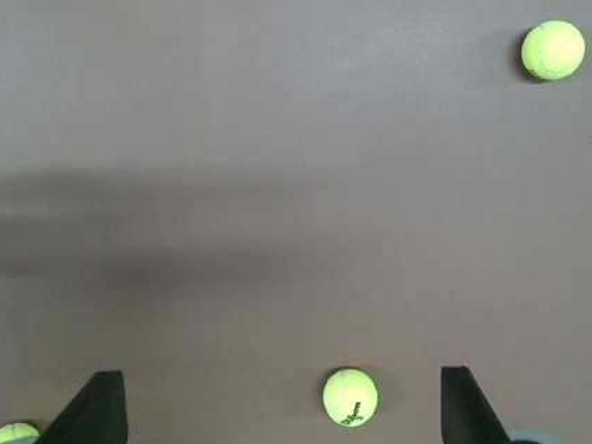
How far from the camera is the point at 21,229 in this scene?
2.299ft

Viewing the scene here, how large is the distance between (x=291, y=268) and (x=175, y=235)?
154mm

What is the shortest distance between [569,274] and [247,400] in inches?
17.93

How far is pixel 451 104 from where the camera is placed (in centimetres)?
63.8

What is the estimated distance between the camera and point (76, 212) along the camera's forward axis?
692 millimetres

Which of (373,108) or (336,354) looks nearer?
(373,108)

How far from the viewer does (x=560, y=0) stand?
0.603m

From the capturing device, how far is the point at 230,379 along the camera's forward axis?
73.8cm

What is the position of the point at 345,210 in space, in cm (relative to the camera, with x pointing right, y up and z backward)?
(6.3, 1.5, -67.5)

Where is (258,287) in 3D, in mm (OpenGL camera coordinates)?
(-47, -84, -705)

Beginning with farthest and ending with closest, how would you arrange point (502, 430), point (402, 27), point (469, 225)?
point (469, 225) → point (402, 27) → point (502, 430)

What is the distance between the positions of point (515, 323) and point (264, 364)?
0.335 m

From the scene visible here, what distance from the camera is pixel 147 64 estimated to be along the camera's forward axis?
64.3 cm

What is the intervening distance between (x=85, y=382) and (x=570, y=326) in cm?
65.0

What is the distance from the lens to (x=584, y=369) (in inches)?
28.07

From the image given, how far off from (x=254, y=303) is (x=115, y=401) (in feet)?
1.853

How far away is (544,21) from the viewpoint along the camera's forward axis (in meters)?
0.610

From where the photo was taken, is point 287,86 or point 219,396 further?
point 219,396

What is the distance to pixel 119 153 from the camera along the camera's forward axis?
0.671 metres

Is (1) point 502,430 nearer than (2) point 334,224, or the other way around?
(1) point 502,430

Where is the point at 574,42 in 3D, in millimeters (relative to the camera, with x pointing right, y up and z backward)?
(309, 198, -564)

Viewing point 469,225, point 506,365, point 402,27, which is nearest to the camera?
point 402,27

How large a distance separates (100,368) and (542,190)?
0.622 metres
